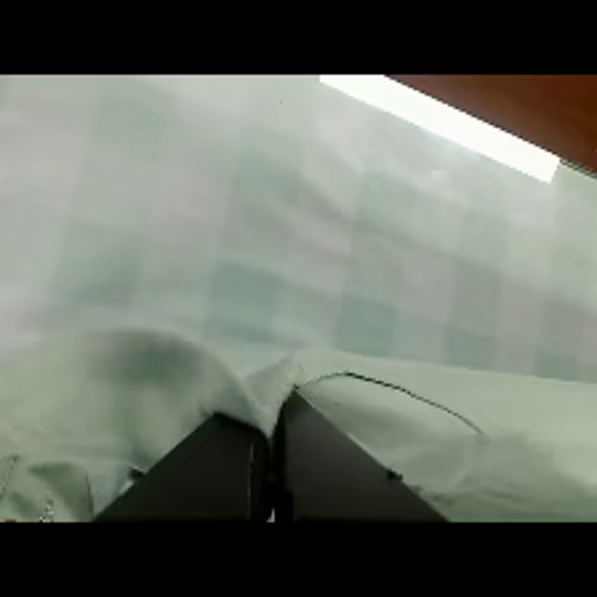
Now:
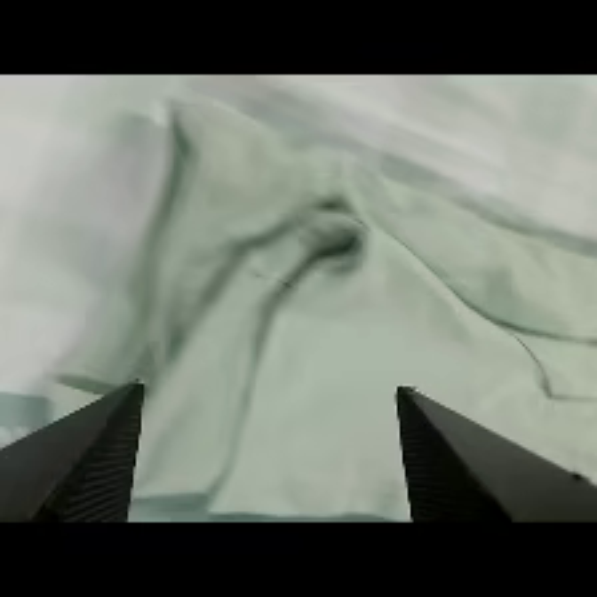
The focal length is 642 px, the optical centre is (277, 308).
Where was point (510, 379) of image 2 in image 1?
out of view
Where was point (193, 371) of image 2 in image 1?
out of view
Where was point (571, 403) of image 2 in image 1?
out of view
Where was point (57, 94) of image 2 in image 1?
out of view
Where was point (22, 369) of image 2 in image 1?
out of view
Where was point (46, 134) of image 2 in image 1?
out of view
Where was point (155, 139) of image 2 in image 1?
out of view
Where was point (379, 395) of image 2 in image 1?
out of view
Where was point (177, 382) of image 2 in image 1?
out of view
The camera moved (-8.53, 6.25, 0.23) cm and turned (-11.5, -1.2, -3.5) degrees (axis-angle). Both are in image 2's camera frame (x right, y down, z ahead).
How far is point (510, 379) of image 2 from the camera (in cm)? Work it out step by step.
Same point in image 1: out of view, so can't triangulate
Depth ≈ 39.1 cm
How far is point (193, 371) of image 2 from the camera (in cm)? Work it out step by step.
Same point in image 1: out of view, so can't triangulate
Depth ≈ 30.9 cm
